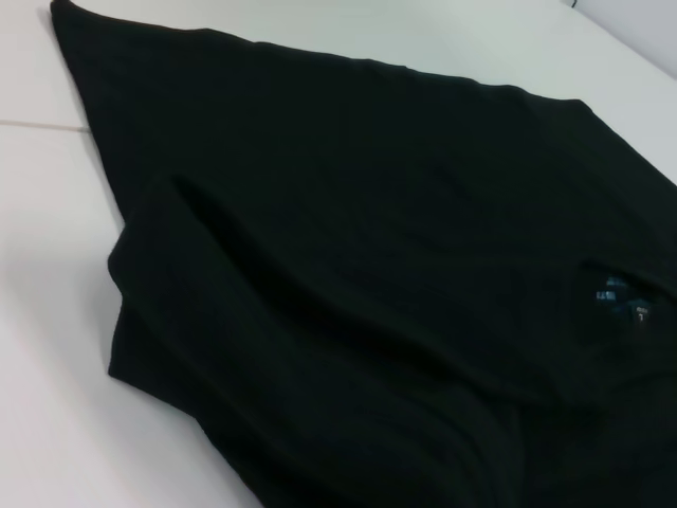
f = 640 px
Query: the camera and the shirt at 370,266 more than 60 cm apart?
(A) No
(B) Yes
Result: (A)
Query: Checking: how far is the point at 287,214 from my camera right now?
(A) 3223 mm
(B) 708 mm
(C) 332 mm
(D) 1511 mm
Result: (C)
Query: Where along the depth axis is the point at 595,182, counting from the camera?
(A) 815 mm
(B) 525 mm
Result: (B)
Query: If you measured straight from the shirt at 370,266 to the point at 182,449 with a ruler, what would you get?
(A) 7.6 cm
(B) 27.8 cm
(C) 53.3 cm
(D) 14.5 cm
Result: (D)
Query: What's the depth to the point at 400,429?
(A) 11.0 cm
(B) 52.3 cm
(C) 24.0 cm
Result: (C)
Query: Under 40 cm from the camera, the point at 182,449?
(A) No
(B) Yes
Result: (B)
